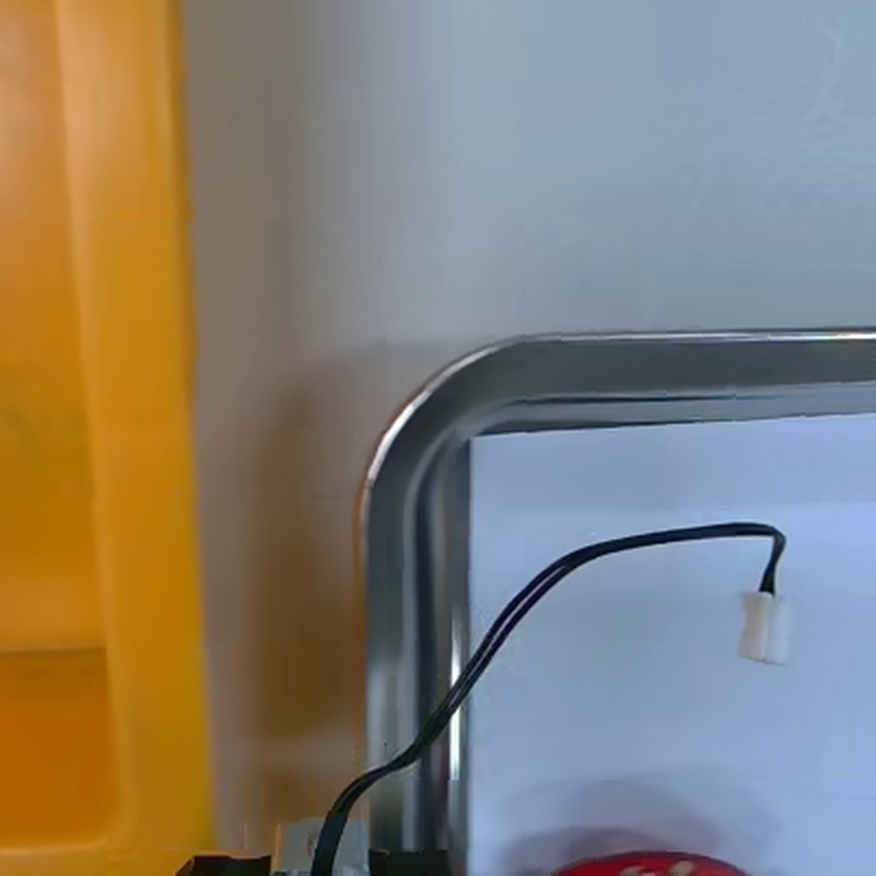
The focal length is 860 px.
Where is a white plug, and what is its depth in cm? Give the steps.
Position in the image: (767, 623)
Endpoints: (743, 626), (789, 630)
Size in pixels = sqrt((789 - 743)^2 + (630 - 626)^2) = 46 px
True size ≈ 1.3 cm
Depth = focal length * true size / size in pixels = 860 * 1.3 / 46 = 24.3 cm
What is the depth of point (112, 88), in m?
0.118
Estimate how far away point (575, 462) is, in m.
0.207
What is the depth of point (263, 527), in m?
0.210
